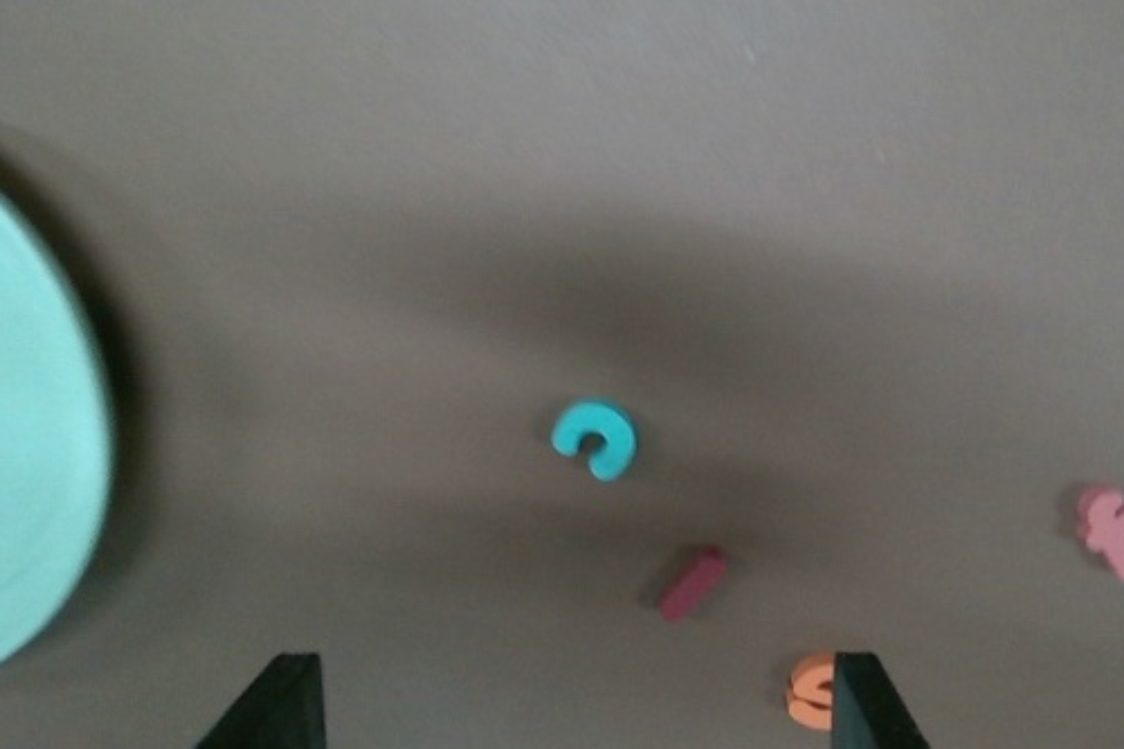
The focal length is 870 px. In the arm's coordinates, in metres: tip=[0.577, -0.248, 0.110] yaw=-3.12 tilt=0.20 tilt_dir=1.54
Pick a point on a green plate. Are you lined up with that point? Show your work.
Green plate: pixel (10, 412)
Where the gripper would land: (603, 445)
Offset right in the image: about -0.186 m
Offset up in the image: about 0.012 m
Image right, in the arm's axes = (cos(yaw), sin(yaw)) = (cos(-3.12), sin(-3.12)) = (-1.000, -0.022)
Image up, in the arm's axes = (-sin(yaw), cos(yaw)) = (0.022, -1.000)
Move = offset right * image right + offset up * image up = -0.186 * (-1.000, -0.022) + 0.012 * (0.022, -1.000) = (0.186, -0.008) m
Target = tip + move = (0.577, -0.248) + (0.186, -0.008) = (0.763, -0.256) m
Distance to move = sqrt(0.186^2 + (-0.008)^2) = 0.186 m
Lined up (within 0.02 m)? 0.186 >= 0.02, so no
